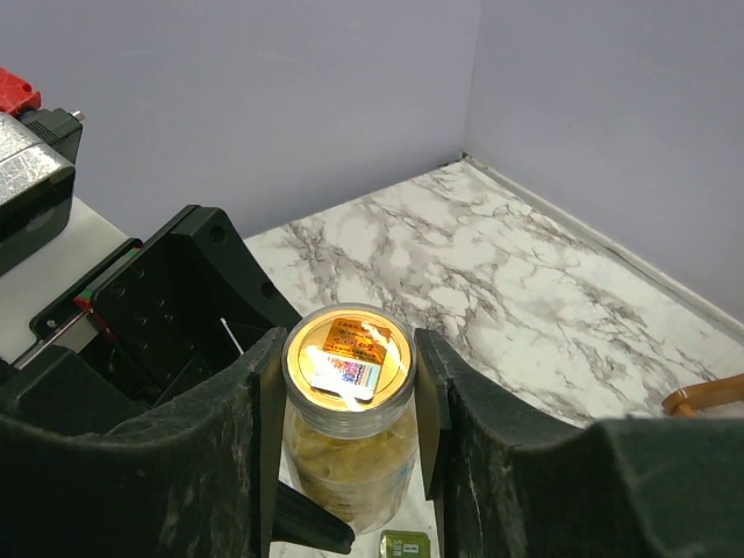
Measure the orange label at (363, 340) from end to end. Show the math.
Real size ≈ 1.7 cm
Edges: (330, 333), (386, 346)
Apparent size = √((386 - 330)² + (346 - 333)²) = 57 px
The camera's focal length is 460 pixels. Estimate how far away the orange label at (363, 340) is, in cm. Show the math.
Distance = focal length · real size / apparent size = 460 · 1.7 / 57 = 13.7 cm
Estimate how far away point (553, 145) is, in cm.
72.1
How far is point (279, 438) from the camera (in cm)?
12.6
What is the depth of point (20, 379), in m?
0.129
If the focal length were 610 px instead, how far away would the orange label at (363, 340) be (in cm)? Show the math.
Distance = focal length · real size / apparent size = 610 · 1.7 / 57 = 18.2 cm
